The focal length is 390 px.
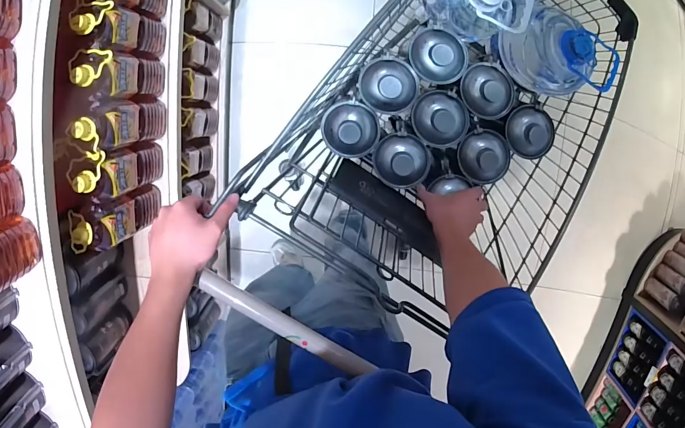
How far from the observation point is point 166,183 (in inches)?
34.15

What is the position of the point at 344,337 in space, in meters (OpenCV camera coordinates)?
(0.005, 0.187, 0.567)

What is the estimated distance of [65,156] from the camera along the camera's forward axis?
760 millimetres

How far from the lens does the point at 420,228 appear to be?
2.307ft

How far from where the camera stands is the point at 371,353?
0.55m

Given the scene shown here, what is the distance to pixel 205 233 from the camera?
423 millimetres

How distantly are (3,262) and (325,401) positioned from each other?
47.4 cm

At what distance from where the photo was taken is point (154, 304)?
367mm

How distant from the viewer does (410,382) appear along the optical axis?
0.44m

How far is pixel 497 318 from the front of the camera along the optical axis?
1.174 feet

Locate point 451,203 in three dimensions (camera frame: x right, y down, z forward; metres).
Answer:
(0.191, -0.023, 0.656)

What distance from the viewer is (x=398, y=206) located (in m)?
0.72

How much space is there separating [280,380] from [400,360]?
0.622ft

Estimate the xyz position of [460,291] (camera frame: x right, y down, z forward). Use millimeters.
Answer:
(156, 96, 483)
